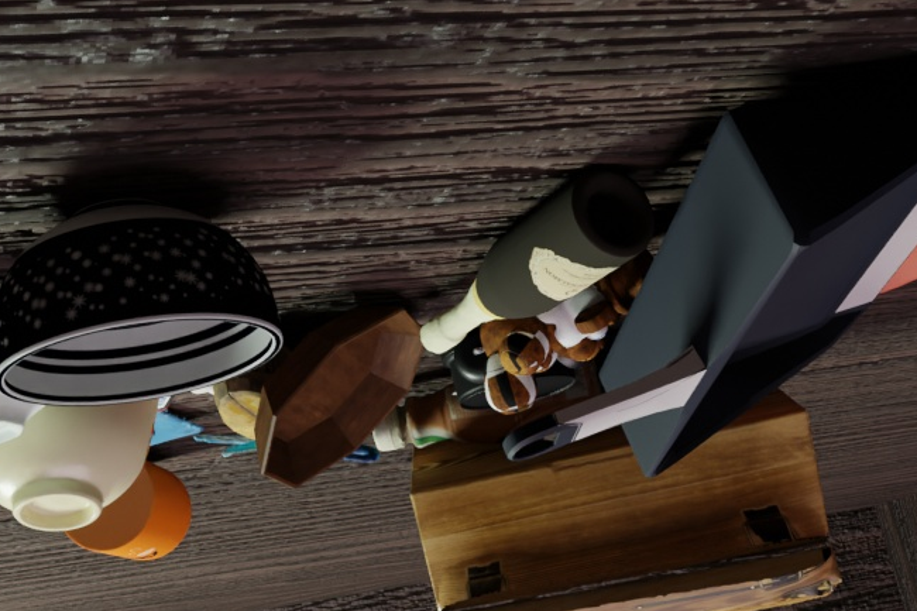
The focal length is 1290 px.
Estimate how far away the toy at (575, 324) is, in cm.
72.2
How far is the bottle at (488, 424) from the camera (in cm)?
94.4
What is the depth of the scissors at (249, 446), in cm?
92.7
